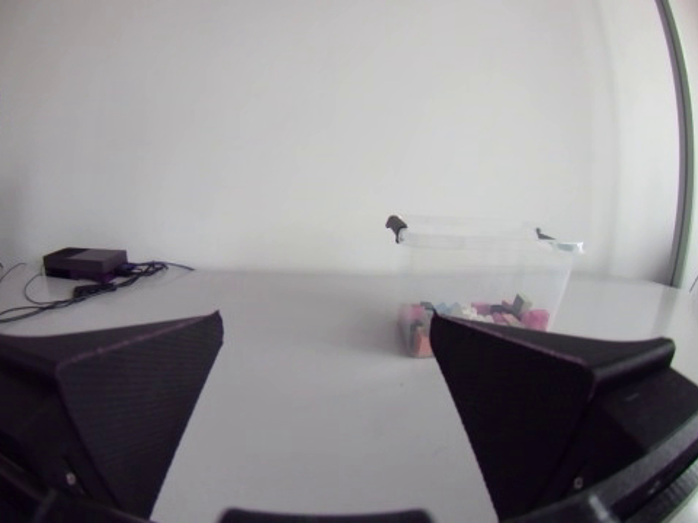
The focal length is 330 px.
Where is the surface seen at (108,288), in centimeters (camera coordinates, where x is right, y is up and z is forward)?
(-53.0, -7.1, 58.9)

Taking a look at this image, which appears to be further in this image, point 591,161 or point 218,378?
point 591,161

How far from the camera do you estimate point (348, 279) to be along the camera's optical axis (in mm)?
783

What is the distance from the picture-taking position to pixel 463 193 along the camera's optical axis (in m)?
0.795

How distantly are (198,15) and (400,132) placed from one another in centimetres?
61.9

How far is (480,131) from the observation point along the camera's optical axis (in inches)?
29.62

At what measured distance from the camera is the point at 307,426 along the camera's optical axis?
311 millimetres

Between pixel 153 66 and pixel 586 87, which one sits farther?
pixel 586 87

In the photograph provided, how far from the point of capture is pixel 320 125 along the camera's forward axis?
72.5 centimetres

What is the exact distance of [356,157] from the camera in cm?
75.3

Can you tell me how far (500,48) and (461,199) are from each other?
1.465 feet

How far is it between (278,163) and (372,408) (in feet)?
1.953

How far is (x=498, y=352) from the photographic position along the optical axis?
0.070 meters

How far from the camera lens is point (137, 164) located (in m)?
0.709

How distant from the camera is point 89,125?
0.659 metres

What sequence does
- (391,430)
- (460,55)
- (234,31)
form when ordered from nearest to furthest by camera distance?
1. (391,430)
2. (234,31)
3. (460,55)

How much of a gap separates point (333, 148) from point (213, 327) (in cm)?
70.9

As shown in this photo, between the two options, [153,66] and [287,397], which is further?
[153,66]

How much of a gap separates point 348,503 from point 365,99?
0.766m

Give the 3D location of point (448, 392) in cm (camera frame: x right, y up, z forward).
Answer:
(12.3, -16.2, 37.0)

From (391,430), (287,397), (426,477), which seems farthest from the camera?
(287,397)

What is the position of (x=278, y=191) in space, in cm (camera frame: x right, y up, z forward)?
(-16.8, 16.8, 76.1)

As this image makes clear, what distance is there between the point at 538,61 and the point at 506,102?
195 millimetres
